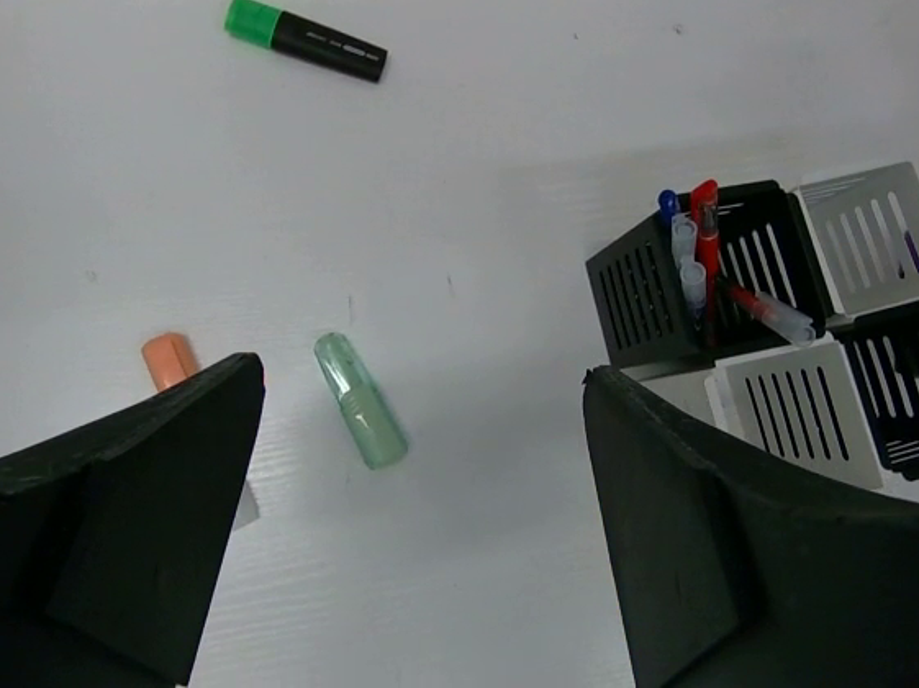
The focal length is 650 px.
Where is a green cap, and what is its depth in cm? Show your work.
Pixel: (251, 20)
Edges: (229, 13), (273, 29)
Span in pixels = √((273 - 229)² + (29 - 13)²) = 47 px
Real span ≈ 3.0 cm
Distance from the camera = focal length · real span / span in pixels = 650 · 3.0 / 47 = 41.5 cm
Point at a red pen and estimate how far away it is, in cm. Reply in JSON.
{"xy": [705, 195], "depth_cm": 31.6}
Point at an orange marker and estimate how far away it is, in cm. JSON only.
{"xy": [171, 361], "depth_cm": 36.2}
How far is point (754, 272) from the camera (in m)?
0.373
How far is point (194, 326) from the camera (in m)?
0.383
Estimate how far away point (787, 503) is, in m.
0.067
